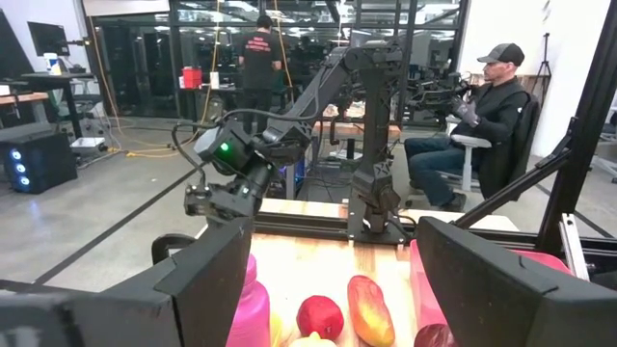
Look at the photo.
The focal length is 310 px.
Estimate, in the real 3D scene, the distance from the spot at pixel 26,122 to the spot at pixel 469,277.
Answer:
The vector from the spot at pixel 26,122 to the spot at pixel 469,277 has a length of 4.03m.
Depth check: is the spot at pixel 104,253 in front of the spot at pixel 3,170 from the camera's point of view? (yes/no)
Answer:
yes
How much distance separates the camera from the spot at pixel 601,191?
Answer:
In this image, the depth of the spot at pixel 601,191 is roughly 2.95m.
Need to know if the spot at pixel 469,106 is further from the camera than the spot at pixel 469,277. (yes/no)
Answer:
yes
